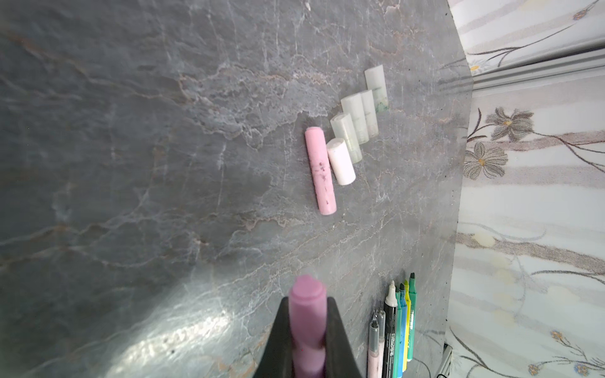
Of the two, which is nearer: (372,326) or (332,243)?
(332,243)

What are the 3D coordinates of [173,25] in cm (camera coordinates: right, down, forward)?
(-5.6, -6.1, 8.6)

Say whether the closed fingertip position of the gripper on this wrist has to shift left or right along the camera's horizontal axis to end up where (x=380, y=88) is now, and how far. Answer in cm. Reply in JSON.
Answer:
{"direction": "right", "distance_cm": 6.4}

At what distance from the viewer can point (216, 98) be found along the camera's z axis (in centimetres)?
10.1

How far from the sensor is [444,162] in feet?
1.343

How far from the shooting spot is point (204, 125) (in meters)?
0.098

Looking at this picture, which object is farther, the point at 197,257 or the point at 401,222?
the point at 401,222

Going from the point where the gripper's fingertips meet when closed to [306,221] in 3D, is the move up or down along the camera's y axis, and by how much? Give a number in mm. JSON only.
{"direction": "up", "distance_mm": 27}

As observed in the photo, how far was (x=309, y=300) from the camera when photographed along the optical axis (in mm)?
63

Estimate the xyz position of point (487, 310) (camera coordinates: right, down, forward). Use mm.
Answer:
(486, 316, 577)

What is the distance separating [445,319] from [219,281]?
2.082 ft

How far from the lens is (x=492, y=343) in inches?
22.32

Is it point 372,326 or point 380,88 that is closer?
point 380,88

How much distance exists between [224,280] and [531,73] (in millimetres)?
793

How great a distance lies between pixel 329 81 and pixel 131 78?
118 millimetres

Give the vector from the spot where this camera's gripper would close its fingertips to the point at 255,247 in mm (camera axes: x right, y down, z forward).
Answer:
(-30, -18, 29)

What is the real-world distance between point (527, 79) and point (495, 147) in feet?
0.542

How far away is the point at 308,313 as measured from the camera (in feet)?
0.207

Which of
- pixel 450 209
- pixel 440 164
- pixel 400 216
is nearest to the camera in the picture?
pixel 400 216

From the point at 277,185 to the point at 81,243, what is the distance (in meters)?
0.085

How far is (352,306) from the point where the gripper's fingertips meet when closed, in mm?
135

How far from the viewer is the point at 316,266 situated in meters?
0.163

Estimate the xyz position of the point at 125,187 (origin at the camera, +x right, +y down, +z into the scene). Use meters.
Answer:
(-0.070, 0.000, 0.080)

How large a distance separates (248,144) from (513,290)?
75.6cm

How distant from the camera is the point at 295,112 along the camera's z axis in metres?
0.136

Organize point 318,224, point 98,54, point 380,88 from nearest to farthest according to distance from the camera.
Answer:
point 98,54, point 318,224, point 380,88

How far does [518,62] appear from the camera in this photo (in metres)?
0.542
